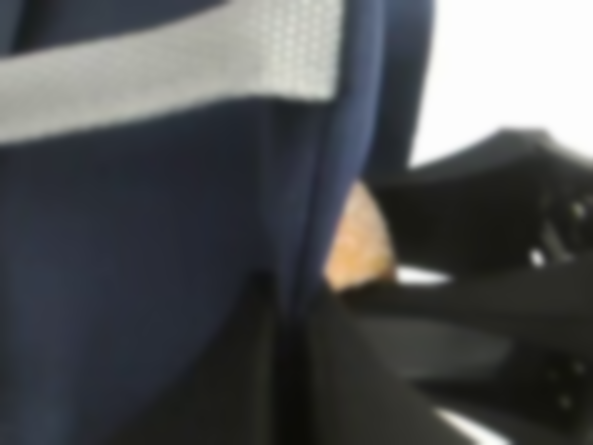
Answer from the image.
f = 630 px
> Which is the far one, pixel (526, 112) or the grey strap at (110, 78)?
pixel (526, 112)
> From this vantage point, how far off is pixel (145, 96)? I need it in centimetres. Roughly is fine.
11 cm
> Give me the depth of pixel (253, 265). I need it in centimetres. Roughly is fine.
12 cm
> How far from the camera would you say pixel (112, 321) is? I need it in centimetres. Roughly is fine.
13 cm
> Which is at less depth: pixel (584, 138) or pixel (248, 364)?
pixel (248, 364)
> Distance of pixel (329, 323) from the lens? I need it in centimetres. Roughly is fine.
10 cm
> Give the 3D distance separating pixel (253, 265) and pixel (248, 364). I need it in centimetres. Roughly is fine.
4 cm
